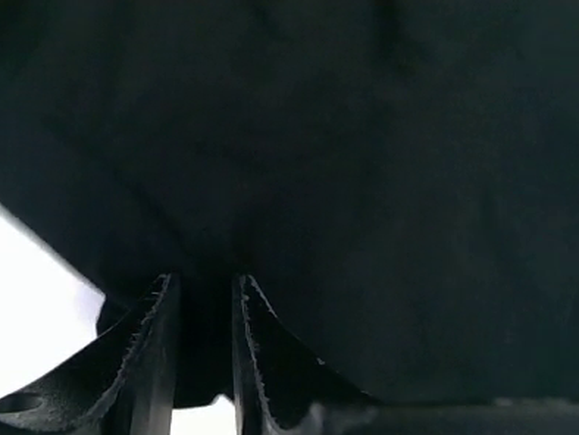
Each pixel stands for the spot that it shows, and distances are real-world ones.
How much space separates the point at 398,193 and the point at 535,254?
0.045 meters

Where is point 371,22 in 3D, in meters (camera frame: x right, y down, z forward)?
(0.021, -0.050, 0.148)

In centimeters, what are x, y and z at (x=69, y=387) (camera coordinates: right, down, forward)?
(-3.0, 2.3, 7.6)

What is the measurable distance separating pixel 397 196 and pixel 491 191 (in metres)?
0.028

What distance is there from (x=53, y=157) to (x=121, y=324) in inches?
2.20

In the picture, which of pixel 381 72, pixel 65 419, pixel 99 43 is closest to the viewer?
pixel 65 419

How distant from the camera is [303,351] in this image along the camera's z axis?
0.312 feet

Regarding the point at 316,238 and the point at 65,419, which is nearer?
the point at 65,419

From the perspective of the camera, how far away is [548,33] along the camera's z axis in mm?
160

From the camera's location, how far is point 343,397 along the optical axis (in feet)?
0.258

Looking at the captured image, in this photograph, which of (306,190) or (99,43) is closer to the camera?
(99,43)

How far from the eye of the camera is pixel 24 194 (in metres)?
0.142

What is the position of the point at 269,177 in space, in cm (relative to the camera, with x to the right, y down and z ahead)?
(-0.5, -1.1, 15.1)

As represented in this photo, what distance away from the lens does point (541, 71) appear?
162 millimetres

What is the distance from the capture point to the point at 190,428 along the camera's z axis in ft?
0.566

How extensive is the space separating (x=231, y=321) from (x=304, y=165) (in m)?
0.046

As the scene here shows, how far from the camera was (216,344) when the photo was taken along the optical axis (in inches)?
6.17

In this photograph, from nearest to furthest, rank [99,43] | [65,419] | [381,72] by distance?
[65,419], [99,43], [381,72]

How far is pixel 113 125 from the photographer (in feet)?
0.450

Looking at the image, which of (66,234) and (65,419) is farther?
(66,234)

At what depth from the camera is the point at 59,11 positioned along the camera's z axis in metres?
0.127

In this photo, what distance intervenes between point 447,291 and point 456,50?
67 millimetres

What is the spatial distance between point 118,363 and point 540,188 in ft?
0.428
